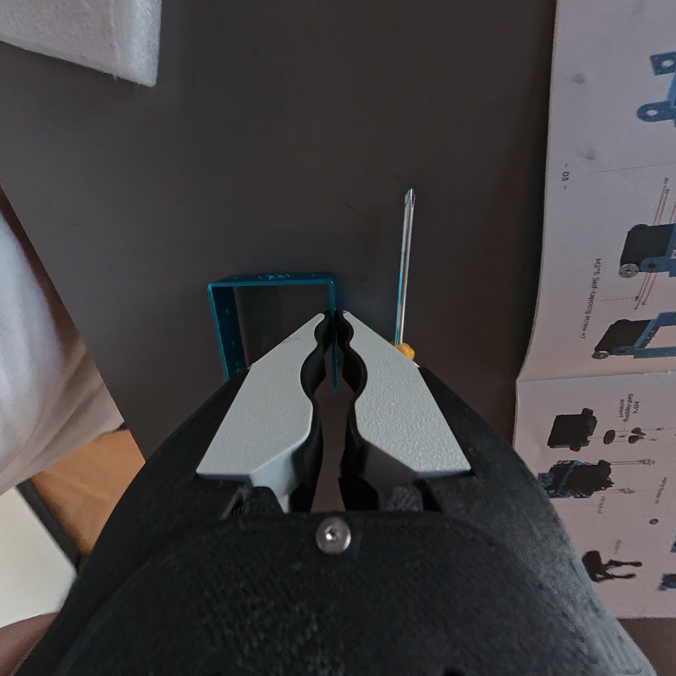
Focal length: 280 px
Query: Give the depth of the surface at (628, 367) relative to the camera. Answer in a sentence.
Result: The depth of the surface at (628, 367) is 152 millimetres.
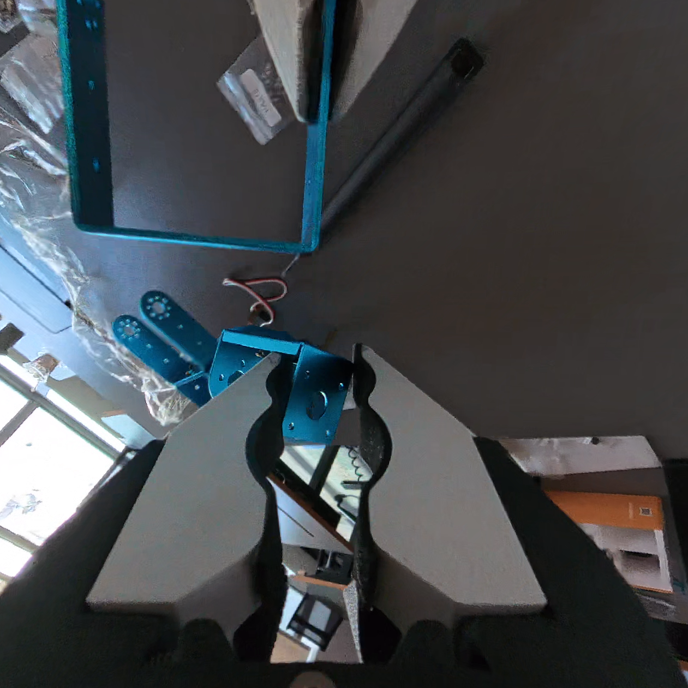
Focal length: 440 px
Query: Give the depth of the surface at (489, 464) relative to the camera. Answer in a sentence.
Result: The depth of the surface at (489, 464) is 87 millimetres.
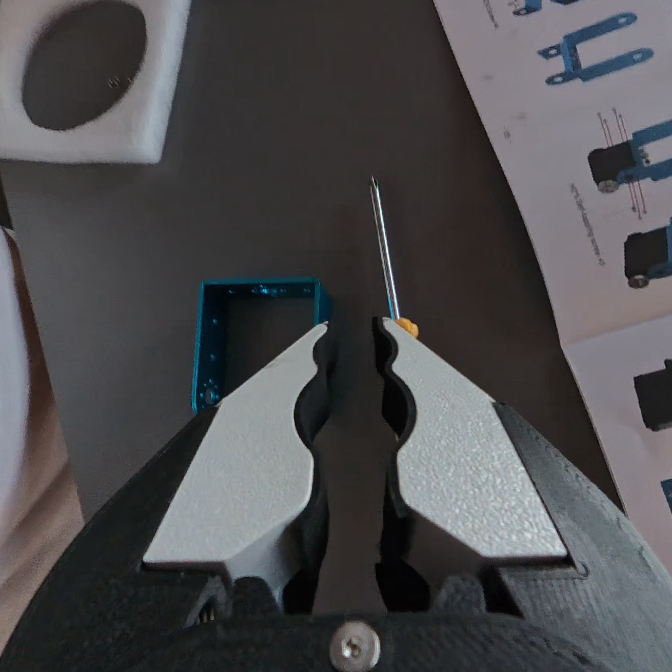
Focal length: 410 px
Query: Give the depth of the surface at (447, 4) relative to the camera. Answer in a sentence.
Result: The depth of the surface at (447, 4) is 223 millimetres.
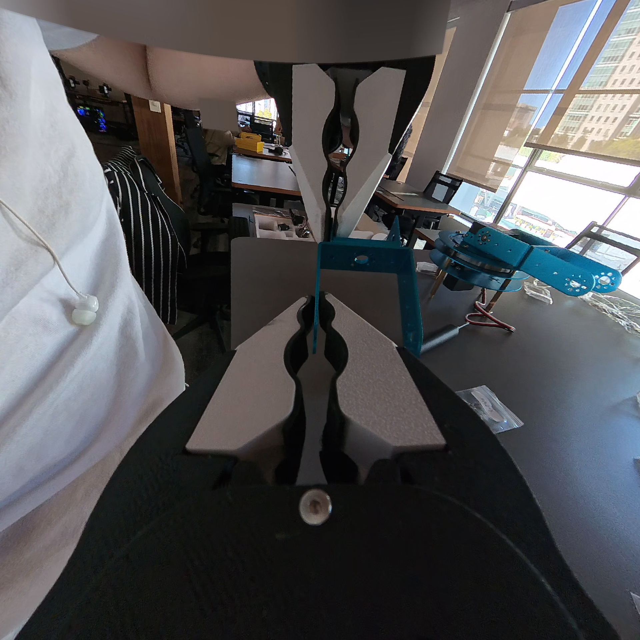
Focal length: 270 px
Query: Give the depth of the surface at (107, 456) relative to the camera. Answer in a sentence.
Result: The depth of the surface at (107, 456) is 190 millimetres.
